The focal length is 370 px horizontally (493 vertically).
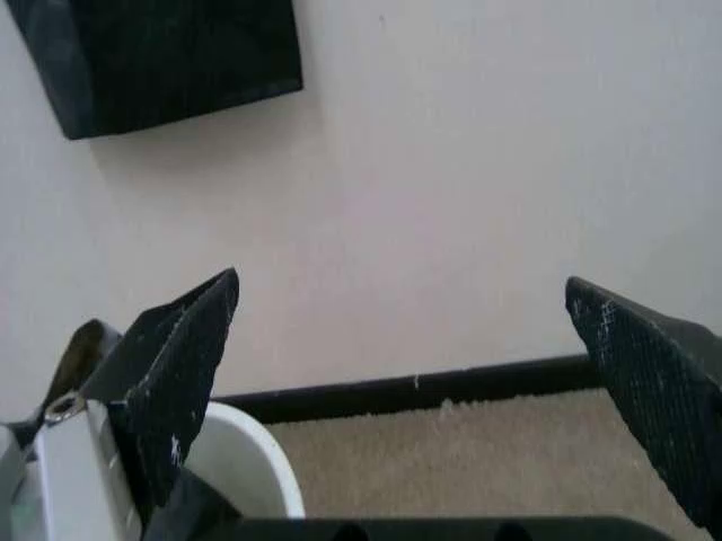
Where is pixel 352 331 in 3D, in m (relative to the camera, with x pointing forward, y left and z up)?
(0.568, 0.009, -0.069)

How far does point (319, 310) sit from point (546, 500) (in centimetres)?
36.5

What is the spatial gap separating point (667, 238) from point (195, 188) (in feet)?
2.057

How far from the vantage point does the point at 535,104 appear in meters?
0.420

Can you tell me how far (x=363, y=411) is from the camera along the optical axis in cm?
62.5

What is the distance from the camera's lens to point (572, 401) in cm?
57.1

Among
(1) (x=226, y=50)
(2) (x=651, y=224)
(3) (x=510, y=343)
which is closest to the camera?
(1) (x=226, y=50)

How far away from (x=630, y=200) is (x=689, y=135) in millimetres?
76

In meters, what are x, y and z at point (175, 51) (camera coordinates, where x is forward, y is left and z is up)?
(0.385, 0.194, 0.176)

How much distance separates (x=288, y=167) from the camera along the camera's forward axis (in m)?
0.466

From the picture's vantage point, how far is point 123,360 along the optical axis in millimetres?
77

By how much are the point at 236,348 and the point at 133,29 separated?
35.8 cm

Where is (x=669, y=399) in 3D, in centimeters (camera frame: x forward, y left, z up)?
(7.8, -6.7, -2.0)

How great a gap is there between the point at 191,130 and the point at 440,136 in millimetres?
309

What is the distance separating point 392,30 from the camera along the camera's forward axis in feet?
1.301

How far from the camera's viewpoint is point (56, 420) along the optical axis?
6.3 centimetres

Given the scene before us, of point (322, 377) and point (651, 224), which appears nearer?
point (651, 224)

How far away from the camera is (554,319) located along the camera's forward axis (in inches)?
21.26

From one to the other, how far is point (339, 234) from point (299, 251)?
6.1cm

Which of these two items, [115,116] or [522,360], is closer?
[115,116]

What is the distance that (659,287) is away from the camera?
50.9cm

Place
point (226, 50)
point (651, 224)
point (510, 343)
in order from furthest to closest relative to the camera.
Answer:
point (510, 343)
point (651, 224)
point (226, 50)
